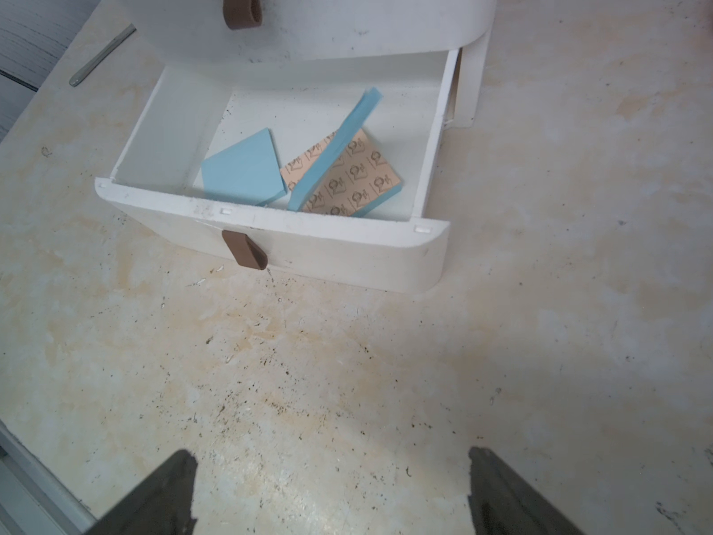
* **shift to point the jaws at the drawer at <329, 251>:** left 0.2 inches, then up 0.8 inches
